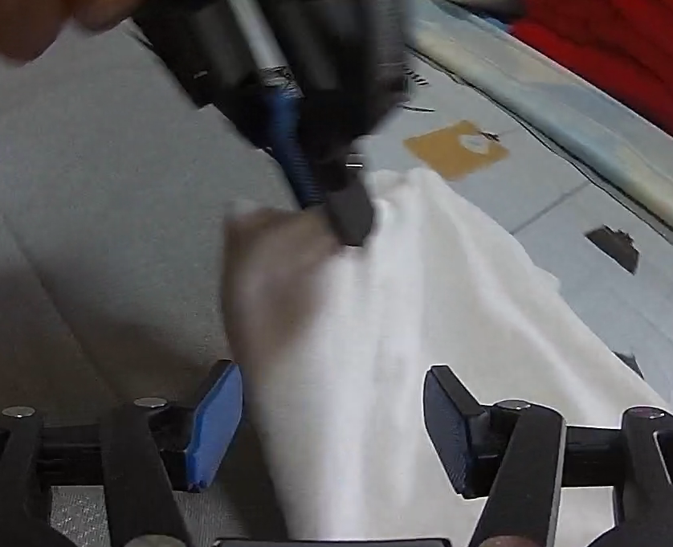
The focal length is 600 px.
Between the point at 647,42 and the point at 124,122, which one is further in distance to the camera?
the point at 647,42

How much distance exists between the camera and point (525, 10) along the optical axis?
0.87 meters

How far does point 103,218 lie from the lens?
0.34m

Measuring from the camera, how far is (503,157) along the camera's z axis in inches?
22.22

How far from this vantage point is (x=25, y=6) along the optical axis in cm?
11.1

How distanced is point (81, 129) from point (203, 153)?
92mm

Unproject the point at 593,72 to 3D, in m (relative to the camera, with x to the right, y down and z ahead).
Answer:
(0.395, -0.303, 0.826)

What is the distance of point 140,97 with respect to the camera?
0.45m

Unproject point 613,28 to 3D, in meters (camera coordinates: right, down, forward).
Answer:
(0.418, -0.361, 0.778)

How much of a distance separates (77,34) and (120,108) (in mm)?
136

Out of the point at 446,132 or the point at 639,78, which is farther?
the point at 639,78

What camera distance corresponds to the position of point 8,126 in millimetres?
370

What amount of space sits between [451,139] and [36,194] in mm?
375

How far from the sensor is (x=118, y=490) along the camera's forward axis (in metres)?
0.07

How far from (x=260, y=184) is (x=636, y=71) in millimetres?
673

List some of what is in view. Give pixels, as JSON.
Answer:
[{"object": "garment", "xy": [419, 339]}]

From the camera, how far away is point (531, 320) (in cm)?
36.0

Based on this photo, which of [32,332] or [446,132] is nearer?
[32,332]
